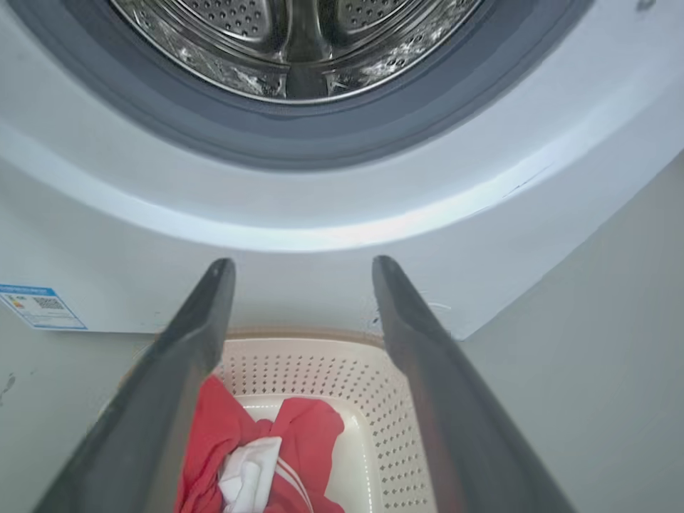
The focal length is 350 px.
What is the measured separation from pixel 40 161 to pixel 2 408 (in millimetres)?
356

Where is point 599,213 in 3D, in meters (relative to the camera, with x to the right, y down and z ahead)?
(0.226, -0.038, 0.325)

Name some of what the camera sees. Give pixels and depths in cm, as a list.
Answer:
- basket [386, 400]: 41.4 cm

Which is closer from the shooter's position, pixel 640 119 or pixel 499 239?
pixel 640 119

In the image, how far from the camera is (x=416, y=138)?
26.5cm

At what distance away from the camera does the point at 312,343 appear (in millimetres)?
380

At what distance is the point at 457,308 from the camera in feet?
1.485

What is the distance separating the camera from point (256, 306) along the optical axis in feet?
1.345

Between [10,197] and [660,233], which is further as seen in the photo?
[660,233]

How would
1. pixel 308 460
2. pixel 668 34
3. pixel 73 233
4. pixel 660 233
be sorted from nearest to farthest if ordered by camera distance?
pixel 668 34 < pixel 73 233 < pixel 308 460 < pixel 660 233

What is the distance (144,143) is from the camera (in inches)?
9.86

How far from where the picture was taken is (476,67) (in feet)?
0.765

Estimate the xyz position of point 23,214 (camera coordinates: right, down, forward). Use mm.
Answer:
(-265, -34, 267)

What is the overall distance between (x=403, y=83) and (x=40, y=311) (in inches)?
18.65

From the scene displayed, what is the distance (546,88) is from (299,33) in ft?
1.409

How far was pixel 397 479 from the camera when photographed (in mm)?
387

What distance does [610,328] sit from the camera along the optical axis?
657 mm

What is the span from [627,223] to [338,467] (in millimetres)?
858
